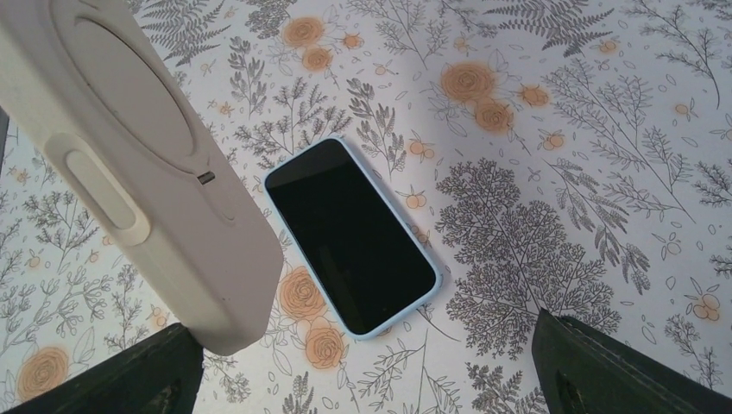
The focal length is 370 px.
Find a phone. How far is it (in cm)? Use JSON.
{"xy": [375, 273], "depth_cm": 25.4}
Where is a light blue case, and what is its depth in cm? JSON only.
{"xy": [428, 295], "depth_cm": 24.3}
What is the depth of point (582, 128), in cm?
28.7
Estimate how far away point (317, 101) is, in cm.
33.3
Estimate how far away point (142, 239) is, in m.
0.08
